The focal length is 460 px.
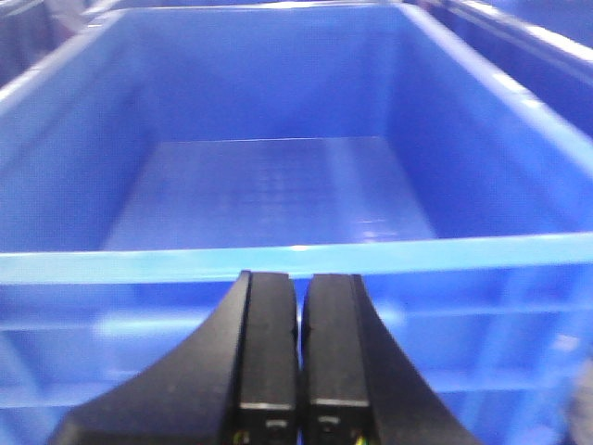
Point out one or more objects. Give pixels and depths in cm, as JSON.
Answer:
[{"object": "empty bin", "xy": [279, 262], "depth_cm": 15.3}]

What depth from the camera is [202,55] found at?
0.51 meters

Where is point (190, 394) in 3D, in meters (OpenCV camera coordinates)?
(-0.014, 0.028, 0.068)

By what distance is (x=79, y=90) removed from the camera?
0.39m

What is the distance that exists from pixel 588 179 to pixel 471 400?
0.11 meters

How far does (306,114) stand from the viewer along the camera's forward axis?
0.54m

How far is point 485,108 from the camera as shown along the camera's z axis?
0.32 m

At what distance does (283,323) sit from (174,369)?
0.03 meters

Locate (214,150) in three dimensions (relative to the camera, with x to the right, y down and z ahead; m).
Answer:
(-0.085, -0.061, 0.546)

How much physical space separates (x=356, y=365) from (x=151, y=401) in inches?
1.38

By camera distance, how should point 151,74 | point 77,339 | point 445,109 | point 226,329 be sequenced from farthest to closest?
point 151,74 → point 445,109 → point 77,339 → point 226,329

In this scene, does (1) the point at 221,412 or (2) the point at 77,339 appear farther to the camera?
(2) the point at 77,339

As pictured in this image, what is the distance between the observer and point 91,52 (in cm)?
43.0

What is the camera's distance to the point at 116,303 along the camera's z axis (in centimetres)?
17.2

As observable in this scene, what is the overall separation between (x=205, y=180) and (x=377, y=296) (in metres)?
0.35

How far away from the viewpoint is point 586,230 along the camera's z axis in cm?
20.9

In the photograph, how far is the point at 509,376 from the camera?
0.21 m

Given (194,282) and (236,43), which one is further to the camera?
(236,43)
